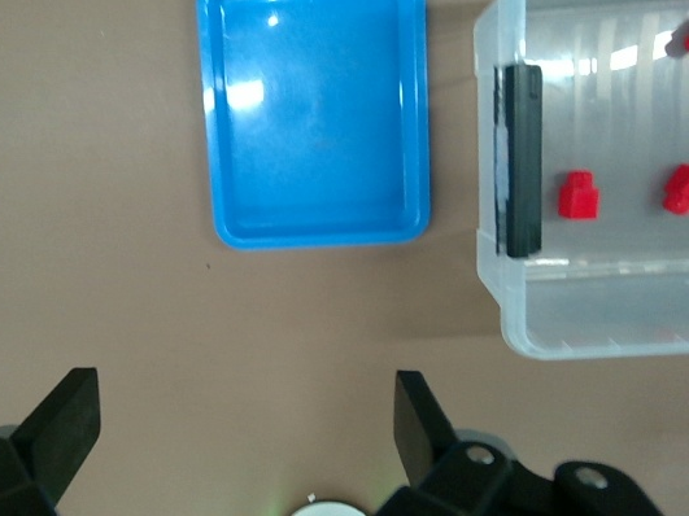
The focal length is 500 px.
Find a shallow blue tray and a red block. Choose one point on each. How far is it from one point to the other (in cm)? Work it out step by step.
Shallow blue tray: at (313, 48), depth ≈ 61.3 cm
Red block: at (578, 195), depth ≈ 58.6 cm
Difference across the image ≈ 35.7 cm
Depth difference = 61.3 - 58.6 = 2.7 cm
Total distance = √(difference across the image² + depth difference²) = √(35.7² + 2.7²) = 35.8 cm
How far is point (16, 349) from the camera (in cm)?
69.8
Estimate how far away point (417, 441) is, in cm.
12.5
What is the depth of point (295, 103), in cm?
62.4
